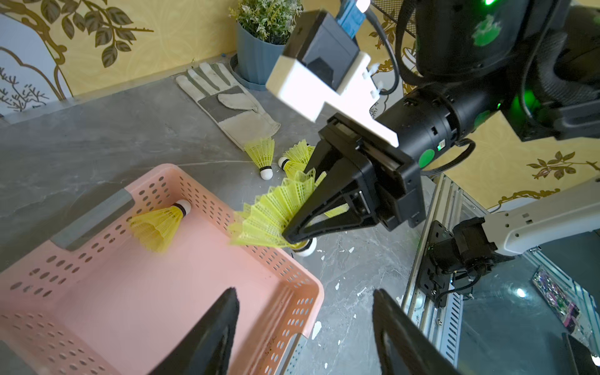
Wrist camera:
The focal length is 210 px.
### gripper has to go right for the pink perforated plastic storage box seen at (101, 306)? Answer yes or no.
No

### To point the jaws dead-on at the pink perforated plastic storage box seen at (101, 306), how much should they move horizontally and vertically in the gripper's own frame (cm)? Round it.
26 cm to the left / 17 cm down

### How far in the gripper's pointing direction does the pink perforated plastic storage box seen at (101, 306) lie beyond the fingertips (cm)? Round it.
11 cm

